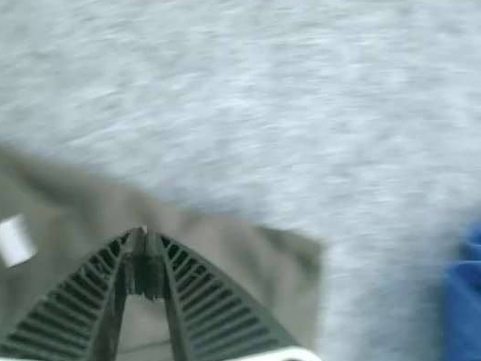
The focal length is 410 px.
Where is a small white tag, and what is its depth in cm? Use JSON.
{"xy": [12, 240], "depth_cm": 17.6}
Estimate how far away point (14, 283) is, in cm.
17.2
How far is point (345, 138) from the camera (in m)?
0.199
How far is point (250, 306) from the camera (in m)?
0.091
